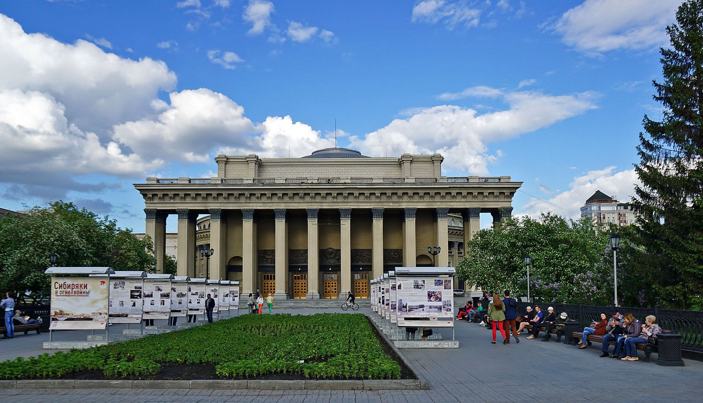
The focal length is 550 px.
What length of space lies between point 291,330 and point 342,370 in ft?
35.5

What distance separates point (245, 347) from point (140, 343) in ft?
11.8

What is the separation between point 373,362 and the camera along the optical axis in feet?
39.4

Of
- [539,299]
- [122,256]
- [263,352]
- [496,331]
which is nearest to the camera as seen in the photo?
[263,352]

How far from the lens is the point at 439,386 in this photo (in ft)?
35.7

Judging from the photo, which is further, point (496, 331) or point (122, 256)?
point (122, 256)

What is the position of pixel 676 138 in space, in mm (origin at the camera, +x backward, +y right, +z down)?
(-19484, 11445, -2213)

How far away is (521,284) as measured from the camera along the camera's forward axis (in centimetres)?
3306

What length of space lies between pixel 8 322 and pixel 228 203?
37596 millimetres

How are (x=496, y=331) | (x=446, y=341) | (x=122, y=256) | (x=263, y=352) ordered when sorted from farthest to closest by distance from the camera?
(x=122, y=256), (x=496, y=331), (x=446, y=341), (x=263, y=352)

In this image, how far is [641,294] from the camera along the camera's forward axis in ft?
73.6

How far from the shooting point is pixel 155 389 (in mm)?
10688

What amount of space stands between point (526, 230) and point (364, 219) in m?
29.9

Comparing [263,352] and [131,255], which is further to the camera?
[131,255]

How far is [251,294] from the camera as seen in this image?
4069 cm

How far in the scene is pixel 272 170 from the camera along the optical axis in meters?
64.6

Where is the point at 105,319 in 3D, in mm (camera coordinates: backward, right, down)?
(-17656, -7860, 3779)

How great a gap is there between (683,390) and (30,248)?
31.3 meters

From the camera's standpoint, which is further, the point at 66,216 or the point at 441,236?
the point at 441,236

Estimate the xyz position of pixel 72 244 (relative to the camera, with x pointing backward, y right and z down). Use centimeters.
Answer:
(-3297, -1661, 259)

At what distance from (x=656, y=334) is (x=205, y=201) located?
5037cm

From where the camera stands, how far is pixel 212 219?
5828 cm

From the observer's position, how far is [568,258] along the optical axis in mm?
32000
